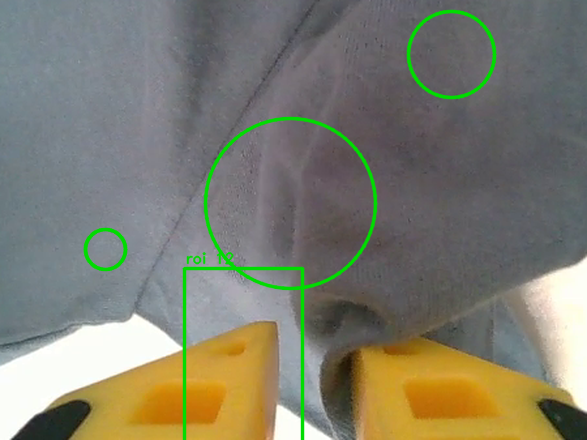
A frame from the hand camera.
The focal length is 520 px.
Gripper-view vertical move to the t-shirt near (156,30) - Up.
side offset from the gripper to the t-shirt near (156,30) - 4.6 centimetres left.
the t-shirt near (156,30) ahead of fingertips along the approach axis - 8.2 centimetres.
